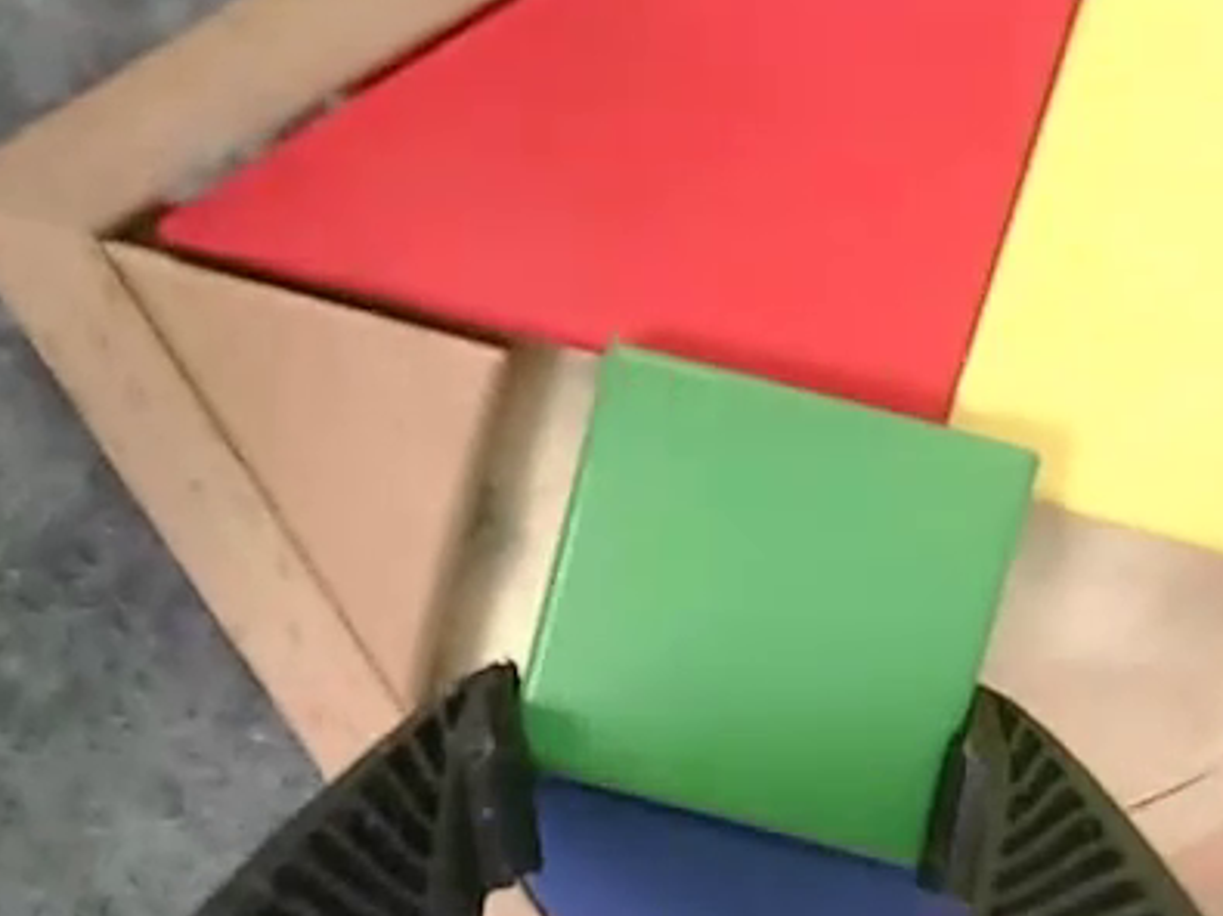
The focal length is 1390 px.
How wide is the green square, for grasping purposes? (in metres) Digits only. 0.037
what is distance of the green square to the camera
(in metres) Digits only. 0.116
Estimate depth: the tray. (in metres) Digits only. 0.119
